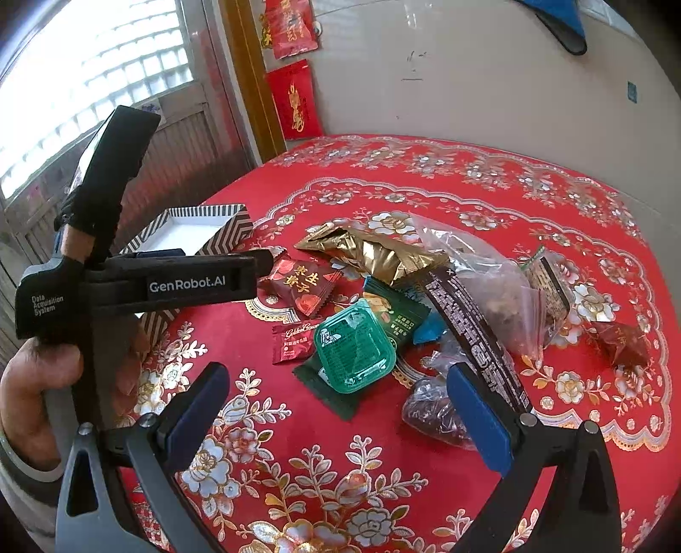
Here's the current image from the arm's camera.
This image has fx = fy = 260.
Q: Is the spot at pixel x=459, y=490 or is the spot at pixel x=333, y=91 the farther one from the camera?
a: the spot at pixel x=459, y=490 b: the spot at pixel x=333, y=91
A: b
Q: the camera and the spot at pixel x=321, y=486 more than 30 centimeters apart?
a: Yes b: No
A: b
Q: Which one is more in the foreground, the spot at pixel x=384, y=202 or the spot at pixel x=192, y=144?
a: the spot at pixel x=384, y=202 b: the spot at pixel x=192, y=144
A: a
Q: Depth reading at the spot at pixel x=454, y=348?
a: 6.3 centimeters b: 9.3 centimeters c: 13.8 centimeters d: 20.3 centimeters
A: c
